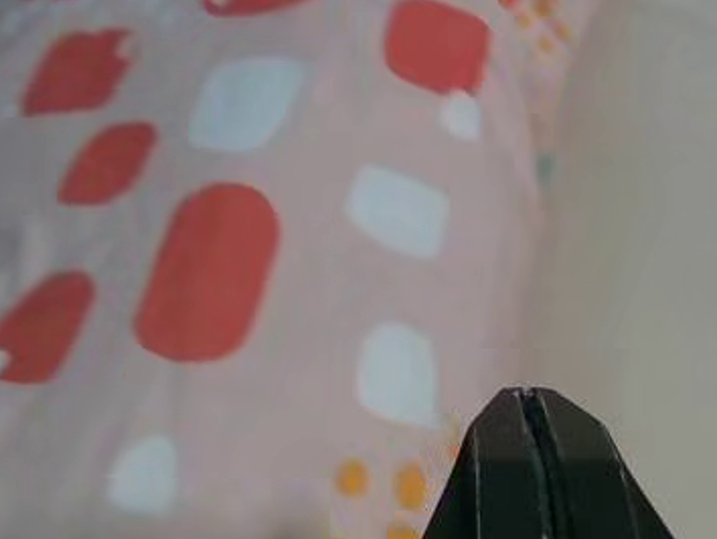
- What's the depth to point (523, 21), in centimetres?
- ~41.4 cm
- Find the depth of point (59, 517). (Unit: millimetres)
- ~281 mm
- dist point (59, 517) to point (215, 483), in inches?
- ~2.0 in
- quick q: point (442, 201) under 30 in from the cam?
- yes
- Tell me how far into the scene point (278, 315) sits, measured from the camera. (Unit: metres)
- ~0.311 m
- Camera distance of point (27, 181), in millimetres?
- ~373 mm
